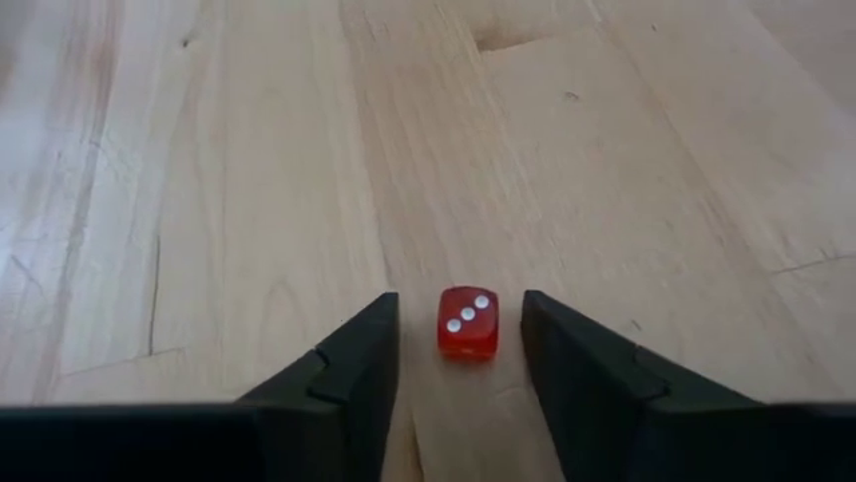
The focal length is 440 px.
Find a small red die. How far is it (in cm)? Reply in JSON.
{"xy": [468, 319], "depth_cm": 9.8}
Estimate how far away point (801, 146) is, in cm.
11.8
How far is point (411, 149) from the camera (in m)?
0.132
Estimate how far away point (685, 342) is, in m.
0.101
